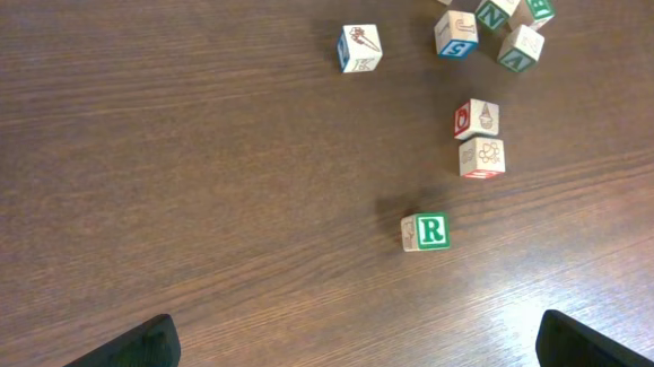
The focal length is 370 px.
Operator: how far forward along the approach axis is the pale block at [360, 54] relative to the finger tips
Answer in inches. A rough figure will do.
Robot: 11 inches
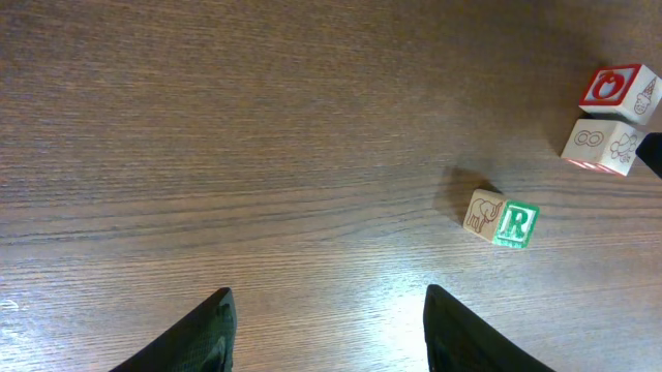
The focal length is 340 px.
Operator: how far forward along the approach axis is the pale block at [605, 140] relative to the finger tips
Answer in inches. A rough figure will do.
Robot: 6 inches
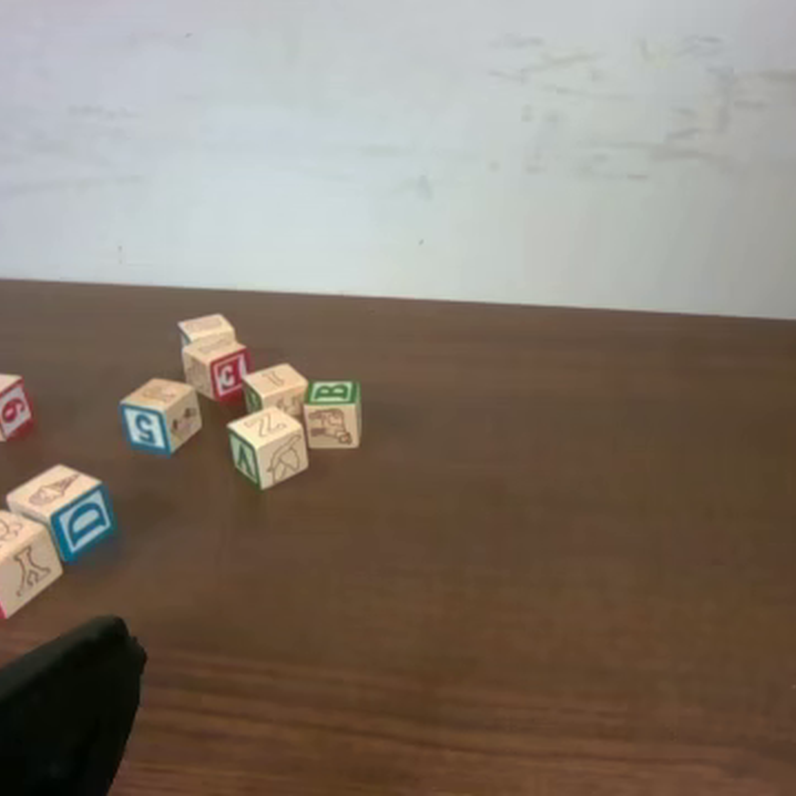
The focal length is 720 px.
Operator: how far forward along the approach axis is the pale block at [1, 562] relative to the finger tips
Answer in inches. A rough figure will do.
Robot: 7 inches
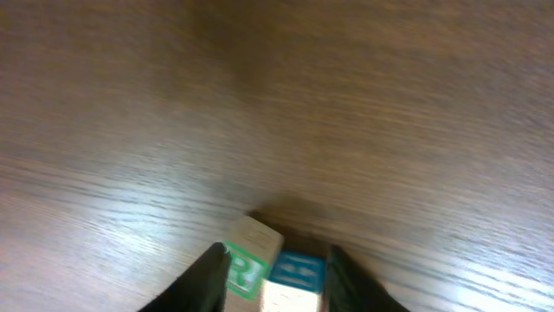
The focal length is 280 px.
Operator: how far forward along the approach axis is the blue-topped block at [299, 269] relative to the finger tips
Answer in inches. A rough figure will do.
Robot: 2 inches
